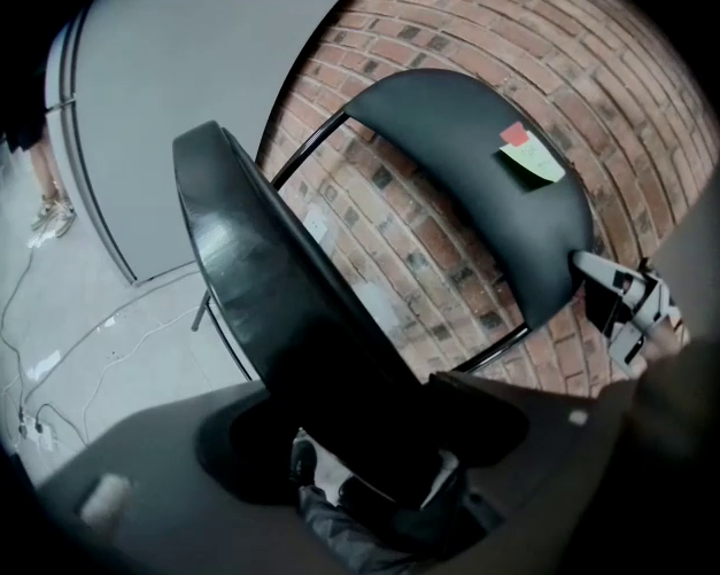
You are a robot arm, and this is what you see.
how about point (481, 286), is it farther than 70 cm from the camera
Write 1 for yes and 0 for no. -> 0
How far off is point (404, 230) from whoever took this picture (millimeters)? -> 335
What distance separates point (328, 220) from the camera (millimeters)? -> 443
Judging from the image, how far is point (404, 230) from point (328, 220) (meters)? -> 0.213
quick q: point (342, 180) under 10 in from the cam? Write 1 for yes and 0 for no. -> 0
